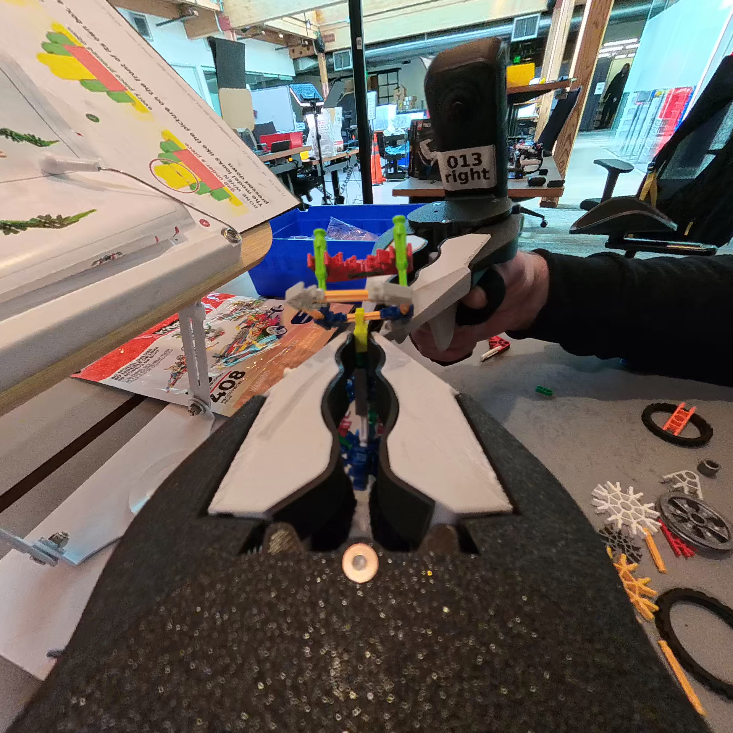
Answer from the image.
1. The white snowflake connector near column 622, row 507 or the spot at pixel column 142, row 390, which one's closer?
the white snowflake connector near column 622, row 507
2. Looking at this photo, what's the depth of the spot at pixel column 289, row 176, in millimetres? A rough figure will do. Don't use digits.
two thousand nine hundred ninety millimetres
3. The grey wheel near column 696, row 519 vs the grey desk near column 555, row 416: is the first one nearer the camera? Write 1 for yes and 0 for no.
1
